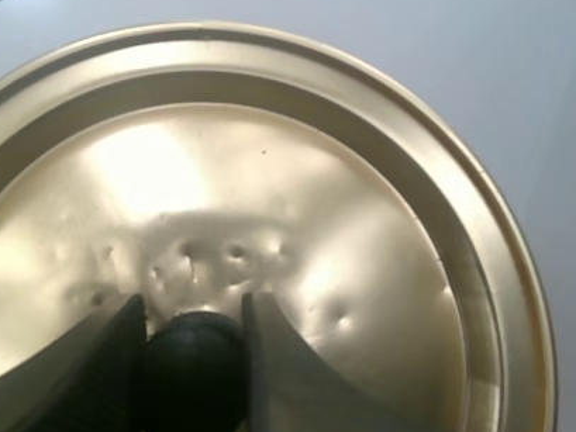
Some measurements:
The distance between the lens and the gold lid located at [262, 208] is 0.150 meters.
Looking at the spot at pixel [380, 47] and the spot at pixel [6, 92], what sits nearer the lens is the spot at pixel [6, 92].
Between the spot at pixel [218, 116] and the spot at pixel [6, 92], the distance is 0.056 meters.
The distance of the spot at pixel [490, 161] from the gold lid located at [262, 208] is about 0.445 meters.
Between the spot at pixel [218, 116] and the spot at pixel [490, 161], the one lying at greater depth is the spot at pixel [490, 161].
In the real scene, the spot at pixel [89, 47] and the spot at pixel [189, 207] are separated by 0.050 meters, point to point.
The distance from the camera to the spot at pixel [40, 313] is 0.142 meters.
